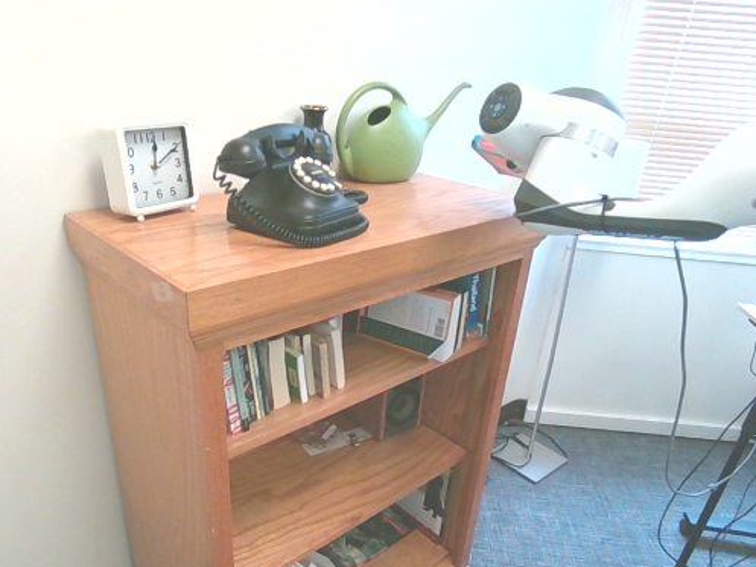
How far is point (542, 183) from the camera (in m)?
0.782
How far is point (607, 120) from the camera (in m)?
0.751
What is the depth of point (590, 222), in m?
0.750
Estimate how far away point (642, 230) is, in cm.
70.9
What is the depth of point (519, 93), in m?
0.779
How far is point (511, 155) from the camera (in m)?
0.847
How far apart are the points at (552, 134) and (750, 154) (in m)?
0.228
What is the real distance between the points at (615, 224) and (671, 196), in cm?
6.5
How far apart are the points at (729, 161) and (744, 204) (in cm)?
4.6
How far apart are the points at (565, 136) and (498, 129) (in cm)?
8.3
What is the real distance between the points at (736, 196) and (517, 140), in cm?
27.4
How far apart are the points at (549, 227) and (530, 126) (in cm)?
12.9
